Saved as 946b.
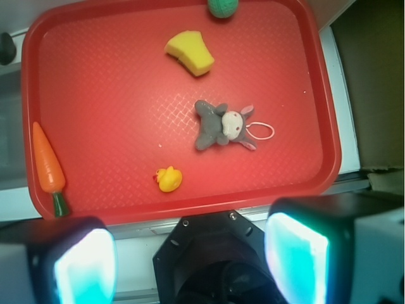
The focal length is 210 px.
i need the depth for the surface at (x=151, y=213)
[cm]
approx. 25.7 cm
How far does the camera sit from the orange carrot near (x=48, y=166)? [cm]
approx. 25.1 cm
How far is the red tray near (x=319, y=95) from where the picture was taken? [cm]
approx. 27.7 cm
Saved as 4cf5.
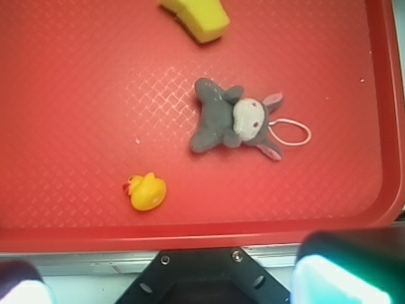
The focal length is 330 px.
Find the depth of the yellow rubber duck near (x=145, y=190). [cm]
approx. 25.9 cm
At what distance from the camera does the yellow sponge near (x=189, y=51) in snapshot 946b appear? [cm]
approx. 25.4 cm
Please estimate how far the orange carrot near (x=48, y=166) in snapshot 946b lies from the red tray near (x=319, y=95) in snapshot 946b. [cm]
approx. 36.8 cm
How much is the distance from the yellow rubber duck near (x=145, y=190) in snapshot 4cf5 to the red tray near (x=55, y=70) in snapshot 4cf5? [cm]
approx. 13.8 cm
